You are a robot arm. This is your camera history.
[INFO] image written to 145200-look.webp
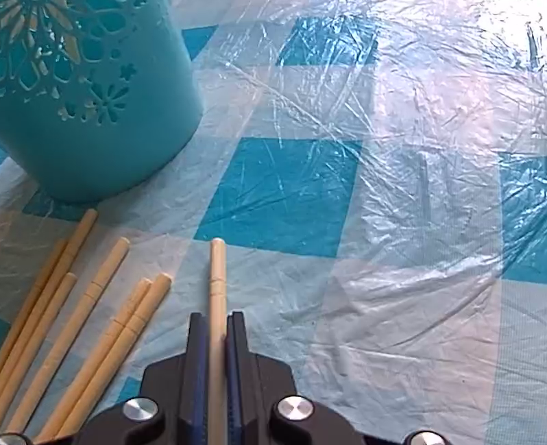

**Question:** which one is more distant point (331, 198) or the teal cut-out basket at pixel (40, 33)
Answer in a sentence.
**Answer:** That would be point (331, 198).

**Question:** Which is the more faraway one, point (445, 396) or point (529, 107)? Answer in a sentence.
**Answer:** My answer is point (529, 107).

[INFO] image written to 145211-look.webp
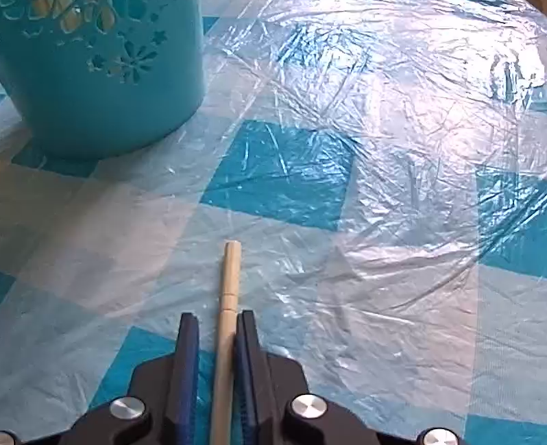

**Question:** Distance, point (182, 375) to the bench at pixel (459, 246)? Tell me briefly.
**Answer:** Roughly 11.0 centimetres.

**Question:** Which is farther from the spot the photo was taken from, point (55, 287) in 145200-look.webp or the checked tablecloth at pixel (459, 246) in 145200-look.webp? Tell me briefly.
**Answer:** Probably point (55, 287) in 145200-look.webp.

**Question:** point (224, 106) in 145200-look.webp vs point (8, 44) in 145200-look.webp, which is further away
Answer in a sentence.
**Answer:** The more distant is point (224, 106) in 145200-look.webp.

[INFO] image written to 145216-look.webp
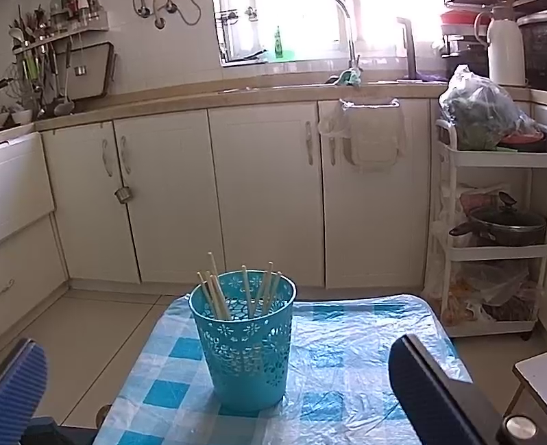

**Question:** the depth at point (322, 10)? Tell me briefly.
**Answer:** 174.1 centimetres from the camera.

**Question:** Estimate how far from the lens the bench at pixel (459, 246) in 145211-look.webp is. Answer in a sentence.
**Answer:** That's 14.8 centimetres.

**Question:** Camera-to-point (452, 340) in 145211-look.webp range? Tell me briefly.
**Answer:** Somewhere near 12.5 centimetres.

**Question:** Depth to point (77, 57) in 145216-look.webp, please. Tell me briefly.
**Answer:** Around 179.6 centimetres.

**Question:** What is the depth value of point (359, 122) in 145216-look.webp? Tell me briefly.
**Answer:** About 118.4 centimetres from the camera.

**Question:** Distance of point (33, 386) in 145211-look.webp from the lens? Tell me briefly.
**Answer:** 11.4 centimetres from the camera.

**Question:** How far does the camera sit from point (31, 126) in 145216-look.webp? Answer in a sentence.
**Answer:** It's about 142.9 centimetres away.

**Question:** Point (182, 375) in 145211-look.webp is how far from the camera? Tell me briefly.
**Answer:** 9.1 centimetres.

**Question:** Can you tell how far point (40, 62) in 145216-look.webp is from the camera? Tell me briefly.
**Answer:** Depth: 176.4 centimetres.

